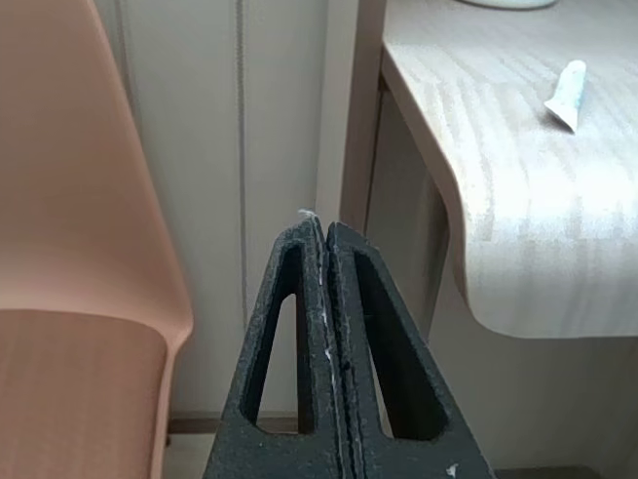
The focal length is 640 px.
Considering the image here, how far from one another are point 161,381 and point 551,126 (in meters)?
0.335

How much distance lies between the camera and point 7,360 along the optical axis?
47.6 centimetres

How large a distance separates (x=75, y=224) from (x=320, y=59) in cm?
26.8

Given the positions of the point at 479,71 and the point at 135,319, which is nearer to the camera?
the point at 479,71

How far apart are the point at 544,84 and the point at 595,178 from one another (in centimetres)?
8.8

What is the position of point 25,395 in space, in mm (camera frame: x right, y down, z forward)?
(-216, 115, 444)

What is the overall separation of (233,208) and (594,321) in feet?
1.552

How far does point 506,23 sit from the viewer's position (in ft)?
1.334

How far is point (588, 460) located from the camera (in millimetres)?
847

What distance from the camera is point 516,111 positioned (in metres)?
0.301

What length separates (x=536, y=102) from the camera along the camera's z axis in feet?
1.011

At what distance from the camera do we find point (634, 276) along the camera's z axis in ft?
0.827

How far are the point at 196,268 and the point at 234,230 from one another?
2.71 inches

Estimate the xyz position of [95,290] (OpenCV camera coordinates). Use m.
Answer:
(-0.201, 0.045, 0.550)

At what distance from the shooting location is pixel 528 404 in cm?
81.3

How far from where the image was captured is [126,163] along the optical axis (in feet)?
1.649

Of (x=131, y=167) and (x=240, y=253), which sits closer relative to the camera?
(x=131, y=167)

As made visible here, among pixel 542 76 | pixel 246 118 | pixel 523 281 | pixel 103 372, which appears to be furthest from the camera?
pixel 246 118

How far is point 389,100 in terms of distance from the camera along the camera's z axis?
0.384 m

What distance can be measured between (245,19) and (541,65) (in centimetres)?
29.9

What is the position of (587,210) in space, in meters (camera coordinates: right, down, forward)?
(0.102, -0.011, 0.249)

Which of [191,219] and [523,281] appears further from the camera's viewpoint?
[191,219]

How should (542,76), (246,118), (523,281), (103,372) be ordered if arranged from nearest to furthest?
1. (523,281)
2. (542,76)
3. (103,372)
4. (246,118)
